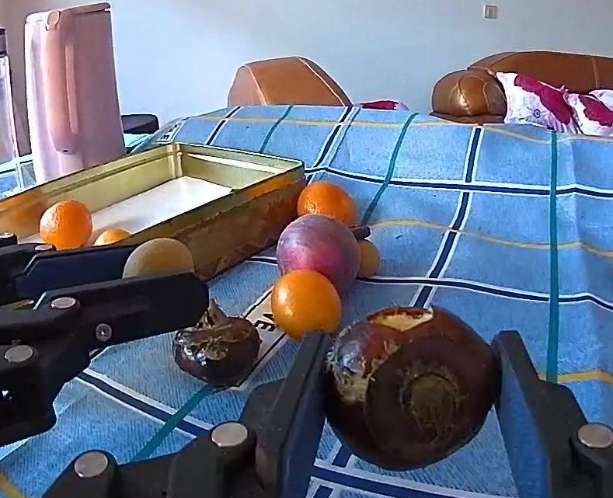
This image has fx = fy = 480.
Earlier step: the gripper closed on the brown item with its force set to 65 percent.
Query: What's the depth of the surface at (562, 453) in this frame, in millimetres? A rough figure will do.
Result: That's 69 millimetres.
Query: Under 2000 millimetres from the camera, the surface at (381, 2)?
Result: no
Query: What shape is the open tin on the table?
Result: The open tin is rectangular.
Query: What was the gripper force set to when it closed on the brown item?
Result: 65 percent
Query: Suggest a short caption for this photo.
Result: Gripper holding a dark brown item over a fruit-strewn table
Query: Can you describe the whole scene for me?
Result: A black gripper is holding a dark brown, shiny, rounded item above a table covered with a blue checked cloth. Orange fruits, a purplish round fruit and another dark brown item are on the table, along with an open metal tin and a pink jug. Brown leather seating stands in the background against a pale wall.
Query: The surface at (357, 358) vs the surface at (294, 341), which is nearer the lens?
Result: The surface at (357, 358) is in front.
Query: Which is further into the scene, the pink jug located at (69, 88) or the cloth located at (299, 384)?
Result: The pink jug is deeper.
